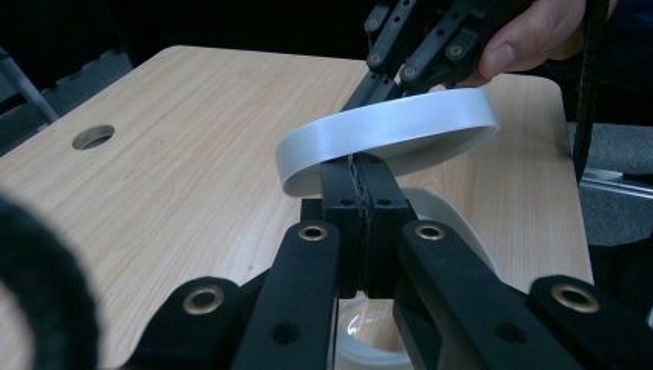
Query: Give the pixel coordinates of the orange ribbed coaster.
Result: Not in this picture
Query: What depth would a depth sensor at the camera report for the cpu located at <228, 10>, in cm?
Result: Not found
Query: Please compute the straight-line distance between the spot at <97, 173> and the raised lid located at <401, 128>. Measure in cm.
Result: Approximately 37.1 cm
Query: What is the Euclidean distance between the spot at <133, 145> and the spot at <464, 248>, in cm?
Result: Approximately 41.3 cm
